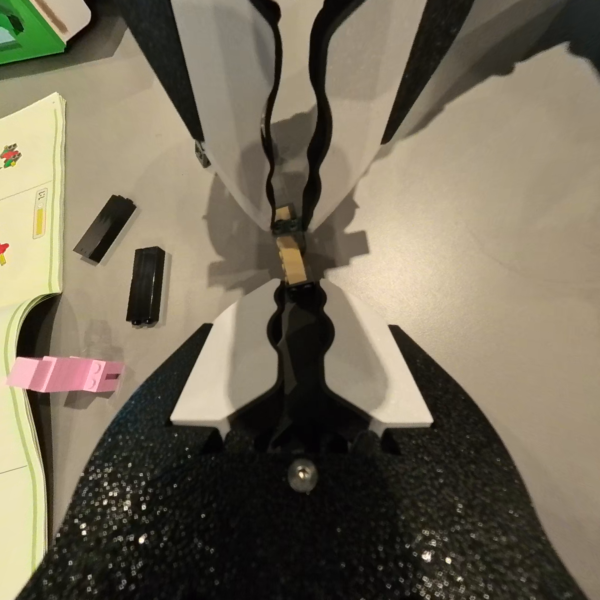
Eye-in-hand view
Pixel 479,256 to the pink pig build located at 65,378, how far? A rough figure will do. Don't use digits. two hundred twenty-nine millimetres
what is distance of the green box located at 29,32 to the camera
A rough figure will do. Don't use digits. two hundred thirty-eight millimetres
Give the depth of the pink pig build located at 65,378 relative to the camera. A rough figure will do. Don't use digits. one hundred twenty-eight millimetres
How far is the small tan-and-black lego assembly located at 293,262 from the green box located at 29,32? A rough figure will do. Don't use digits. three hundred fifty-eight millimetres
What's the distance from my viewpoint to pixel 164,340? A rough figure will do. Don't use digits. one hundred fifty-three millimetres
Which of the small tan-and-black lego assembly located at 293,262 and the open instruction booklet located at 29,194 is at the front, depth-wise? the small tan-and-black lego assembly
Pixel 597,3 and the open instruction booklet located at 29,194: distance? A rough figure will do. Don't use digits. four hundred forty-five millimetres
